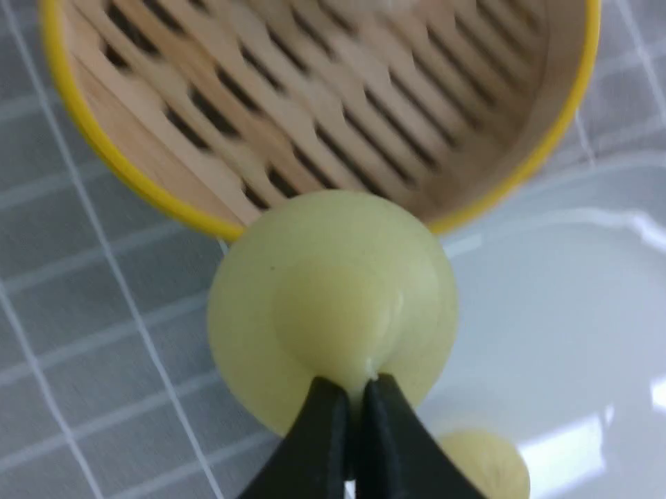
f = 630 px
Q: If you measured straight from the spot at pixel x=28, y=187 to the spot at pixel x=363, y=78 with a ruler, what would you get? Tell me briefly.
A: Approximately 0.145 m.
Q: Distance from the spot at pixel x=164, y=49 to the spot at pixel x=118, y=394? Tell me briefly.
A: Approximately 0.146 m.
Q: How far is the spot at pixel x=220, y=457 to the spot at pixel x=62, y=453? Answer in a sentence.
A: That's roughly 0.067 m.
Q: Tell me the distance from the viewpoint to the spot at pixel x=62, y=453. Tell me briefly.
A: Roughly 0.269 m from the viewpoint.
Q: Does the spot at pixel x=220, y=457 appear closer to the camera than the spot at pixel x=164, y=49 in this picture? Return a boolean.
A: False
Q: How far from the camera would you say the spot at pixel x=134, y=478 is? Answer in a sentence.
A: It's roughly 0.276 m from the lens.
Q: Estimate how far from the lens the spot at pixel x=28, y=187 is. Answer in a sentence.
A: The camera is 0.260 m from the spot at pixel x=28, y=187.
